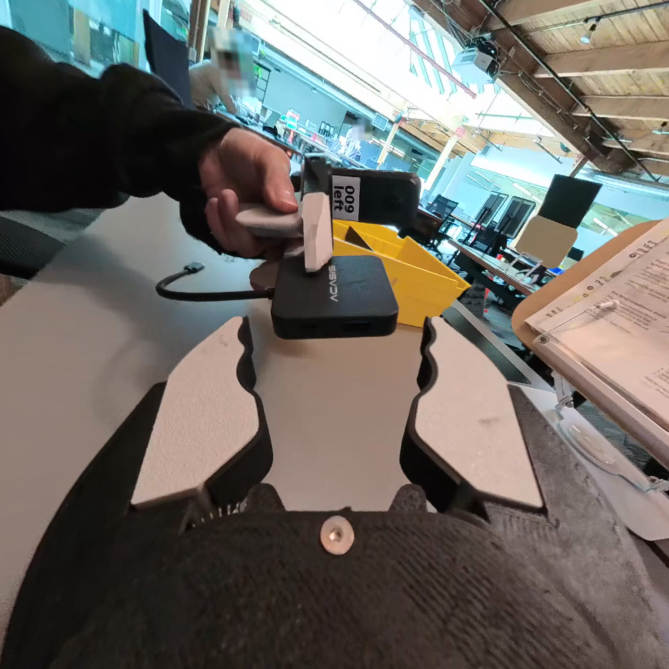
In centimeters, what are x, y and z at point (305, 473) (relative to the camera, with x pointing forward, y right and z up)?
(20.5, -2.0, -9.9)

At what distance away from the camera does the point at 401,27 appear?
454.6 cm

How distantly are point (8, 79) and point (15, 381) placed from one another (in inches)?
8.21

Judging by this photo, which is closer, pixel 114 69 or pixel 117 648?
pixel 117 648

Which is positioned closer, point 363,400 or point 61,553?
point 61,553

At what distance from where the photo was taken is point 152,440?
71mm

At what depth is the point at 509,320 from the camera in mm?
4001

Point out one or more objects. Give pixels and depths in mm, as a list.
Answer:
- yellow bin (413, 273): 413 mm
- paper stand (606, 325): 345 mm
- table (86, 325): 227 mm
- black switch (333, 298): 141 mm

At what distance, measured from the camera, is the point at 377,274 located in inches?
6.21

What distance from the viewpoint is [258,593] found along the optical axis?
0.04m

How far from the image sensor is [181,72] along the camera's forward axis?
1.10 meters

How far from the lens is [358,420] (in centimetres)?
26.8

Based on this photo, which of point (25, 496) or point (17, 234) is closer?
point (25, 496)

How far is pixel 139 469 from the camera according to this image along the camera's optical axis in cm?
6.5

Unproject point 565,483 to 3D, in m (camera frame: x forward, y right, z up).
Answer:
(0.061, 0.050, -0.032)

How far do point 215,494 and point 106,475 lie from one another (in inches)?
0.94

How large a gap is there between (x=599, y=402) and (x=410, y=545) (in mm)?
387

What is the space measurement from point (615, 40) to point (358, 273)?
20.872 ft
